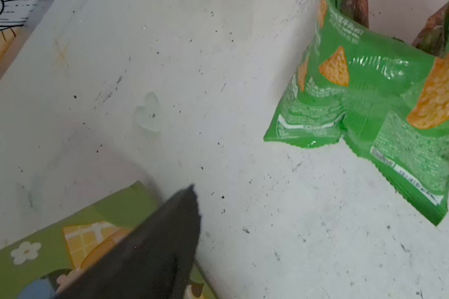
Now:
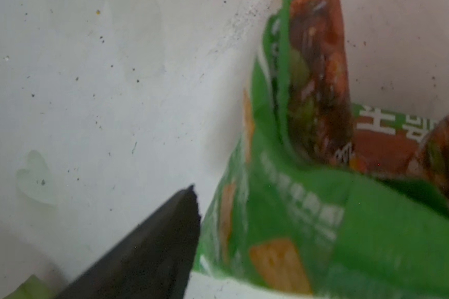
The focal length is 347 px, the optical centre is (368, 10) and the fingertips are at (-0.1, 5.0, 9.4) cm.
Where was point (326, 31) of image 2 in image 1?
out of view
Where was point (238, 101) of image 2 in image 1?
[297, 52]
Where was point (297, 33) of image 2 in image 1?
out of view
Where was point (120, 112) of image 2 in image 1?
[217, 62]
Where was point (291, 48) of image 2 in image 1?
out of view
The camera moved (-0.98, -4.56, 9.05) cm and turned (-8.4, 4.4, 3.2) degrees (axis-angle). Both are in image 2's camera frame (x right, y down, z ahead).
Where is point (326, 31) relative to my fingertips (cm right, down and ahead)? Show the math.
Same point in image 1: out of view, so can't triangulate
Depth ≈ 8.5 cm
Right of the camera = (x - centre x) × depth / focal length = (326 - 368) × 8.5 / 347 = -1.0 cm
Down from the camera = (y - centre y) × depth / focal length = (31 - 10) × 8.5 / 347 = 0.5 cm
From the fingertips = (right, down, depth) - fingertips = (-1.0, 0.5, 8.5) - (-0.1, 5.0, 9.4) = (-0.9, -4.5, -0.9) cm
Between the fingers? no
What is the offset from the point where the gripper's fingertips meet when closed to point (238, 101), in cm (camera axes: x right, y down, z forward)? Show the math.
Same point in image 1: (297, 52)
Lens distortion: small
Corrected for the turn = (297, 52) rotated by (8.4, -4.4, -3.2) degrees = (270, 6)
Shift in y = 6 - 101 = -95 px
Pixels from centre = 6 - 10 = -4 px
Depth = (focal length × move down - pixels from centre × move ahead) / shift = (347 × (-4.56) - (-4) × 9.05) / (-95) = (-1582.32 - (-36.2)) / (-95) = -1546.12 / (-95) = 16.3 cm
Right of the camera ≈ -6.1 cm
Down from the camera ≈ 3.9 cm
From the fingertips = (right, down, depth) - fingertips = (-6.1, 3.9, 16.3) - (-0.1, 5.0, 9.4) = (-6.0, -1.1, 6.9) cm
Between the fingers? no
